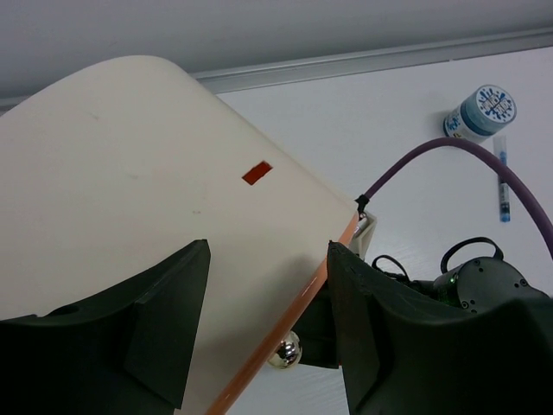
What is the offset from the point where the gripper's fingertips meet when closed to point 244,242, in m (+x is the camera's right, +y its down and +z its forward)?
(-0.010, -0.002, 0.010)

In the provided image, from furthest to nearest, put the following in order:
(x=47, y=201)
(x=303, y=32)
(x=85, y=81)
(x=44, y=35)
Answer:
(x=303, y=32), (x=44, y=35), (x=85, y=81), (x=47, y=201)

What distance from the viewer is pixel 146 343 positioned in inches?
3.36

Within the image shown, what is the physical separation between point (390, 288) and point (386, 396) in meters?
0.027

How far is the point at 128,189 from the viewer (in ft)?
0.516

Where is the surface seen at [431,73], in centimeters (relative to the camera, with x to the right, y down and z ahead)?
(24.6, -21.9, 54.4)

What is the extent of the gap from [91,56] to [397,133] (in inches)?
16.90

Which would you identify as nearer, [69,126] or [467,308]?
[69,126]

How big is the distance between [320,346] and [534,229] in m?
0.394

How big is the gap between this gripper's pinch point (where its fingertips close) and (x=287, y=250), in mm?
17

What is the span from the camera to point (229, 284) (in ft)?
0.501

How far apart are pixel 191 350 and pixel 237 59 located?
470 millimetres

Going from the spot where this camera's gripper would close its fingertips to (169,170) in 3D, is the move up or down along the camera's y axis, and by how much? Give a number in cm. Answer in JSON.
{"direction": "up", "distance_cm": 3.7}

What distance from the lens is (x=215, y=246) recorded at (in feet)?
0.512

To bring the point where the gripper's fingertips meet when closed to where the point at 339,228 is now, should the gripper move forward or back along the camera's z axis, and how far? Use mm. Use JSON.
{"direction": "forward", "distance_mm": 32}

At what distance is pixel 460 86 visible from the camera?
1.796ft

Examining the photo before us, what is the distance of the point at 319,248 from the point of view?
0.554 feet

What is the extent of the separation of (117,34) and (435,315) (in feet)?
1.567

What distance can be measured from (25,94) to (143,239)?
0.442m

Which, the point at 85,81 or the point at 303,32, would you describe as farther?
the point at 303,32

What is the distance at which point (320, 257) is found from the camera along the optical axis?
16.7cm

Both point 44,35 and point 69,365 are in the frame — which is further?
point 44,35

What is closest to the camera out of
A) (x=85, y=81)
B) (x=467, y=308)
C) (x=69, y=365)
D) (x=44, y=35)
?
(x=69, y=365)

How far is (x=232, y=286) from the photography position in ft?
0.500

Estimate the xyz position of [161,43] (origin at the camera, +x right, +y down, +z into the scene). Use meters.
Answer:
(-0.157, -0.218, 0.445)

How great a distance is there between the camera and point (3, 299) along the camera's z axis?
13.3 centimetres

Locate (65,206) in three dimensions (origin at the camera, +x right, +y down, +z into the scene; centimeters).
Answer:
(-9.6, -0.1, 15.1)
